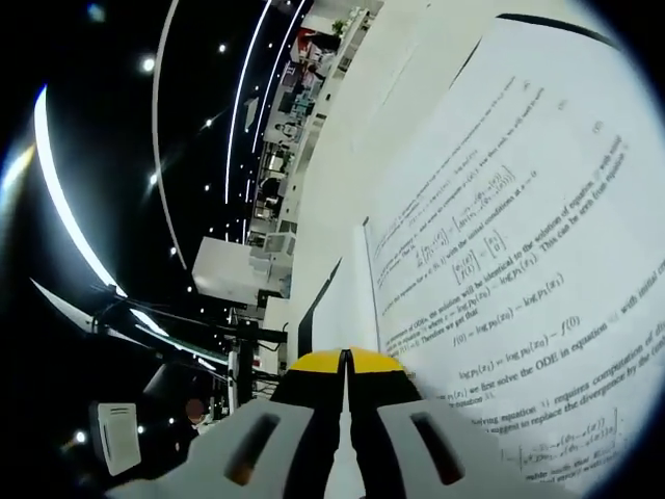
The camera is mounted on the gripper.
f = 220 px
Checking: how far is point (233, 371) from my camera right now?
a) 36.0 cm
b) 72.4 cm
a

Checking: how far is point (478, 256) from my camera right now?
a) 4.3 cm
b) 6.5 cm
b

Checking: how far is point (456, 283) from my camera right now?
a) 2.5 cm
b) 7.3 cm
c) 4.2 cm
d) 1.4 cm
b

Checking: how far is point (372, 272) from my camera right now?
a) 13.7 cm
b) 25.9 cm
a

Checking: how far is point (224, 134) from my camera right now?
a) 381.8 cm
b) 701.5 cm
a

